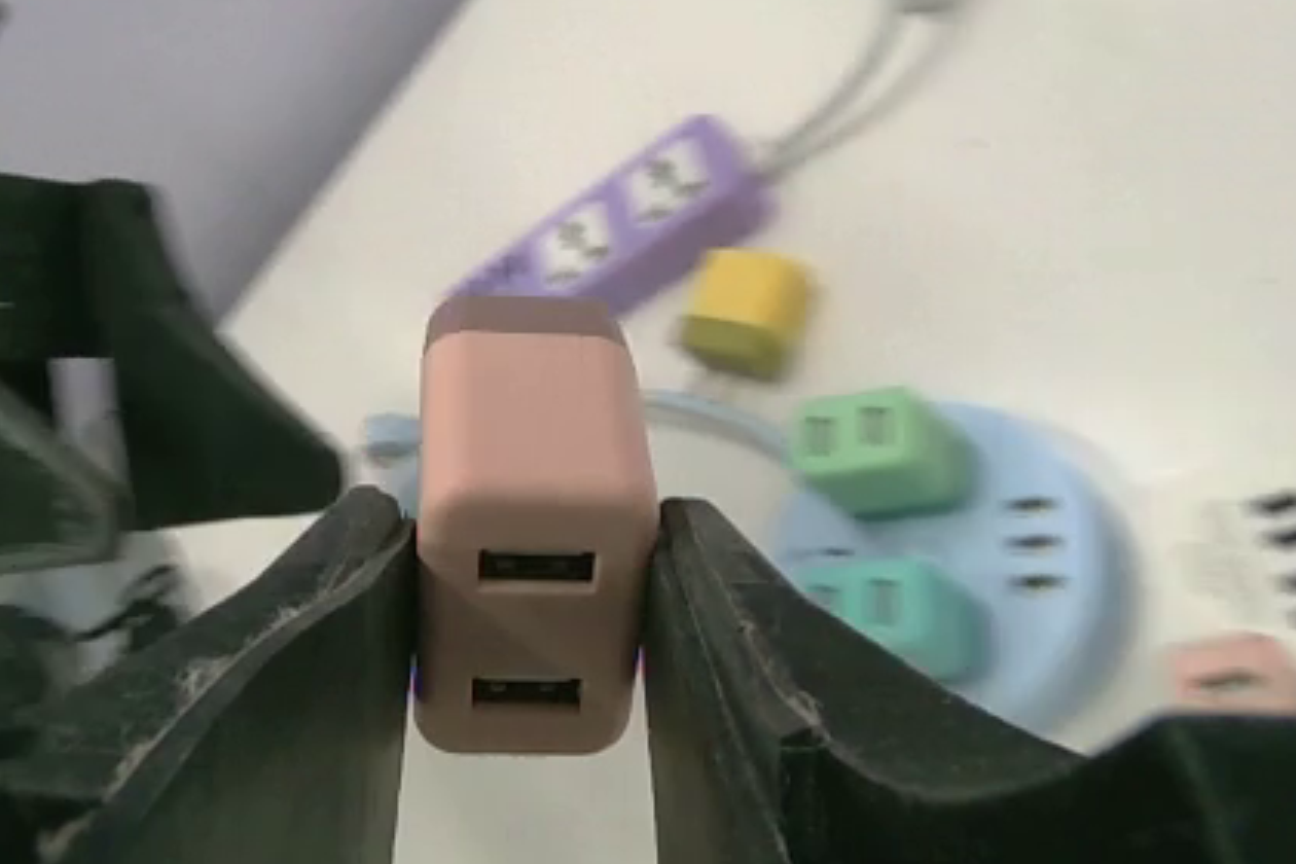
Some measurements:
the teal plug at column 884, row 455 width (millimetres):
54
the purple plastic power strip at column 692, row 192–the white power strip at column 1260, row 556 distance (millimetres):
257
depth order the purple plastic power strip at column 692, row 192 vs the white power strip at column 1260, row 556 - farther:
purple plastic power strip
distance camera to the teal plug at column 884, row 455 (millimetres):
345
